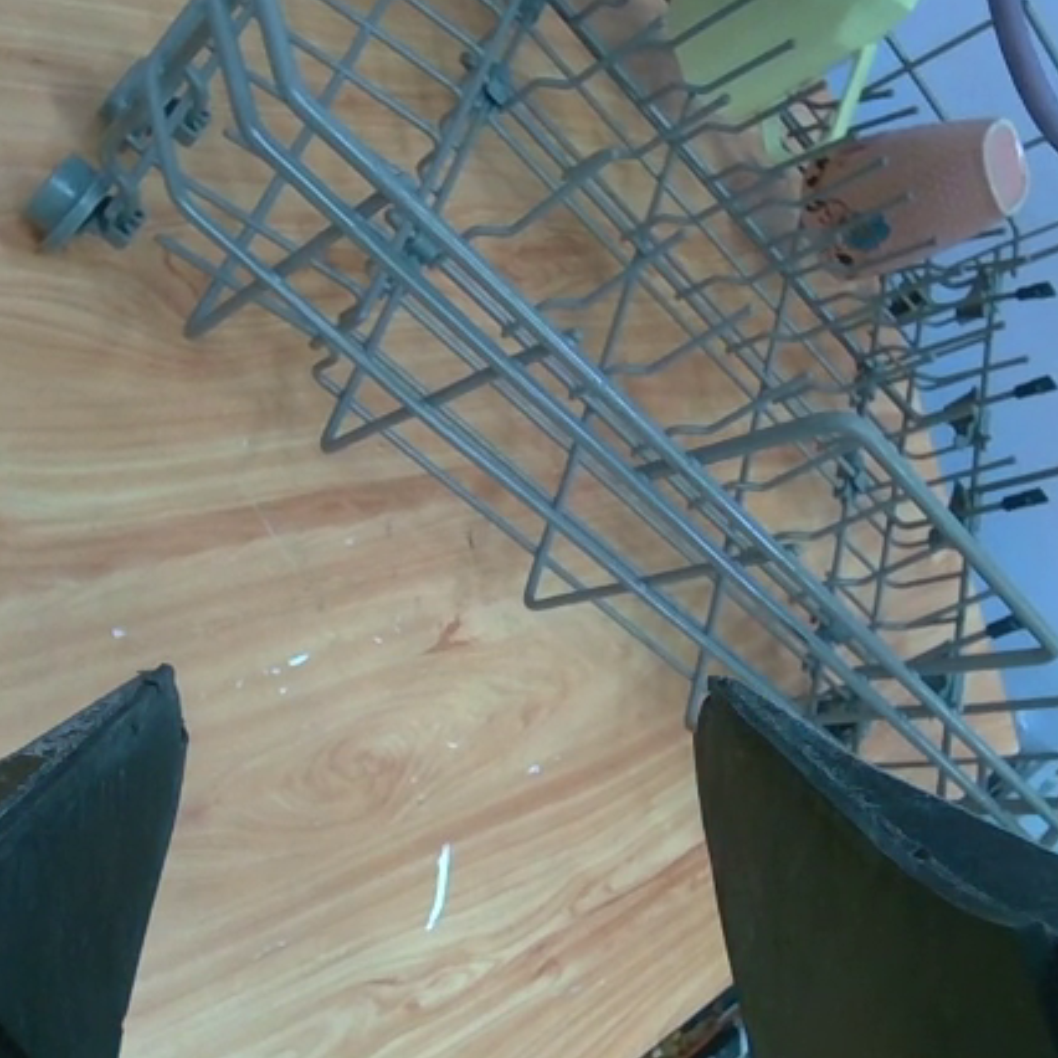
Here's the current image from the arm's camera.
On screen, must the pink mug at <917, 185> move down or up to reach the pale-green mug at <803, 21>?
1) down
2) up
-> 2
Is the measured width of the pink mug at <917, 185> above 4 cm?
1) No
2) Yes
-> 2
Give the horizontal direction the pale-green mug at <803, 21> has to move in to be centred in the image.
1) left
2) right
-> 1
